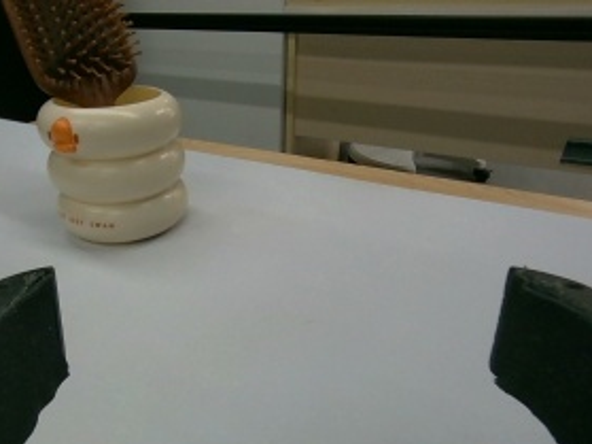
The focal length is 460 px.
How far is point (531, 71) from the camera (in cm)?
116.4
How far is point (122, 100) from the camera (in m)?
0.361
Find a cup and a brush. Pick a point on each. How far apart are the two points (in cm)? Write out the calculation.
Cup: pixel (115, 162), depth ~ 31.4 cm
Brush: pixel (73, 43), depth ~ 31.8 cm
Gap in the image plane ~ 8.9 cm
Depth gap = 31.8 - 31.4 = 0.4 cm
Total distance = sqrt(gap in the image plane**2 + depth gap**2) = sqrt(8.9**2 + 0.4**2) = 8.9 cm
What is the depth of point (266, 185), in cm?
44.0
